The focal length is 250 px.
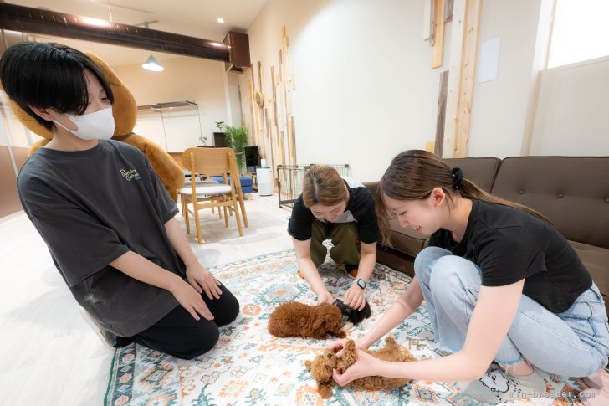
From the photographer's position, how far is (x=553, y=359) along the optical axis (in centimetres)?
68

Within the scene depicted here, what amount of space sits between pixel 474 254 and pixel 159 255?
1.19 m

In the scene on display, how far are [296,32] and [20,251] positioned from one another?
14.0 feet

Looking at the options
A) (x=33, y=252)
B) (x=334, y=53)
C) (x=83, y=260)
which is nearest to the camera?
(x=83, y=260)

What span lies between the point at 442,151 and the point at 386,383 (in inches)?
69.3

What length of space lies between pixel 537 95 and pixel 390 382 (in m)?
1.85

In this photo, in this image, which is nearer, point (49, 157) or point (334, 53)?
point (49, 157)

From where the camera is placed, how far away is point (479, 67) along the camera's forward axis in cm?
171

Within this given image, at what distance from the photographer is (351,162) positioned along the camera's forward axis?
3098mm

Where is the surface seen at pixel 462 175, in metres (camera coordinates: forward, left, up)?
(0.74, -0.46, 0.08)

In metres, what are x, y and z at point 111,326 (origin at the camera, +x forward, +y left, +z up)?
(0.96, 0.74, -0.48)

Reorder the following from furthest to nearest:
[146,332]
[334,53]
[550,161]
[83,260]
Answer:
[334,53], [550,161], [146,332], [83,260]

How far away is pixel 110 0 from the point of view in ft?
13.9

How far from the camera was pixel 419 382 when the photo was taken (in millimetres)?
865

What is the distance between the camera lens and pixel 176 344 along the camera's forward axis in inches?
39.3

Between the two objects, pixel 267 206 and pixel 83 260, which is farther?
pixel 267 206

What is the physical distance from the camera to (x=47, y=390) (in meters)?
0.92

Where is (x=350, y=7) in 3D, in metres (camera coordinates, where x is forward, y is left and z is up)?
(2.72, -0.50, 2.11)

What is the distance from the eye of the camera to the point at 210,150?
2.45m

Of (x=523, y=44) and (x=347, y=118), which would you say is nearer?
(x=523, y=44)

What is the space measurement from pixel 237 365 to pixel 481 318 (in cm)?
87

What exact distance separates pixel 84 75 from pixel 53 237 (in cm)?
53

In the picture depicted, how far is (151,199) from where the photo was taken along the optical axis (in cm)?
113
